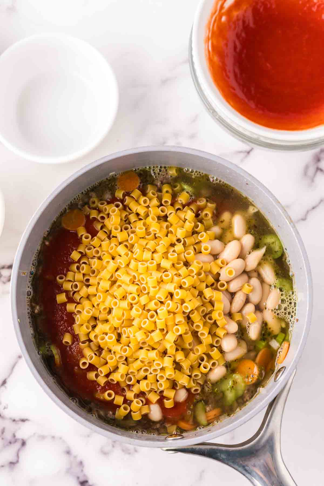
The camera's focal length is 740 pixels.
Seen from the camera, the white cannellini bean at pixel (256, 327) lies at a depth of 500 millimeters.
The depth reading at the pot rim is 480 millimeters.
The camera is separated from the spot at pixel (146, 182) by 511 millimeters.
